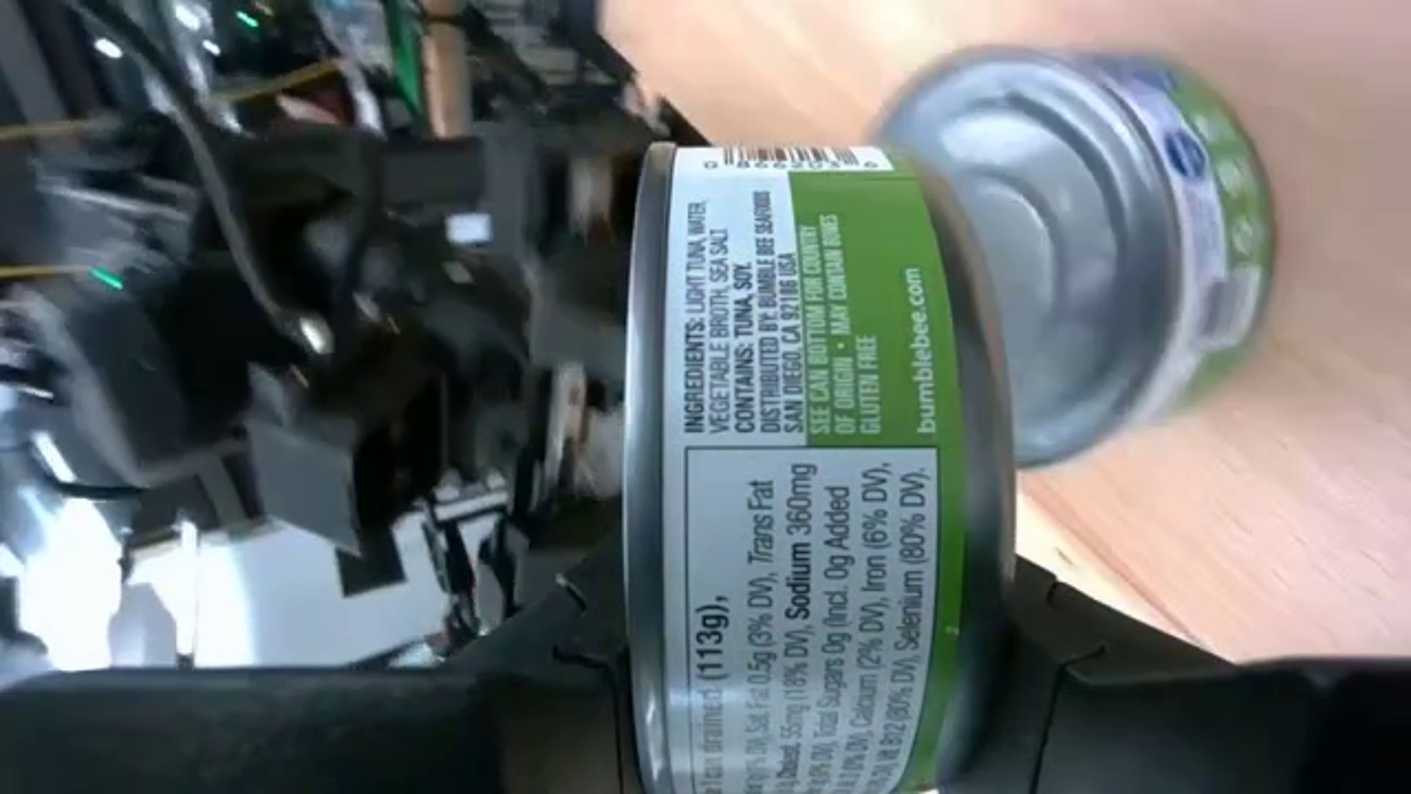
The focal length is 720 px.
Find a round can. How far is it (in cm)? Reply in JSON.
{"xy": [821, 462], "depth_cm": 6.6}
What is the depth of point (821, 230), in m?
0.08
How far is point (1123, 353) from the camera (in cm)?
16.8
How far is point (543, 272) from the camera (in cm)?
18.7
